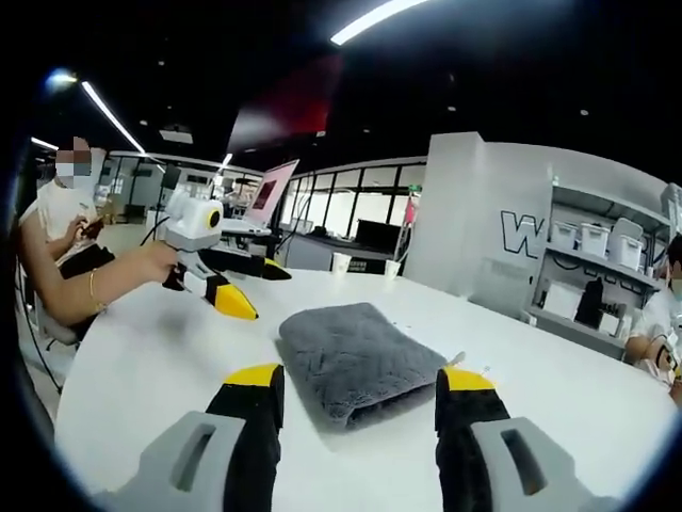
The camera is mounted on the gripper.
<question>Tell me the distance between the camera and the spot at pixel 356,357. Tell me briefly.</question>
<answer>Approximately 21.6 centimeters.</answer>
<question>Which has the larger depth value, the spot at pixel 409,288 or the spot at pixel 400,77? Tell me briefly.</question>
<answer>The spot at pixel 400,77, it's more distant.</answer>
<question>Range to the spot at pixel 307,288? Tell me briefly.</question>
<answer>It's 62.6 centimeters away.</answer>
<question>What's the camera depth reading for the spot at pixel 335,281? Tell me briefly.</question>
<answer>Estimated at 78.8 centimeters.</answer>
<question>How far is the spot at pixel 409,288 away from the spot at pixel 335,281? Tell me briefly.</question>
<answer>It's about 35.4 centimeters.</answer>
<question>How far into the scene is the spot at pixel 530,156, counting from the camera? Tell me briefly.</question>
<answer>About 183.9 centimeters.</answer>
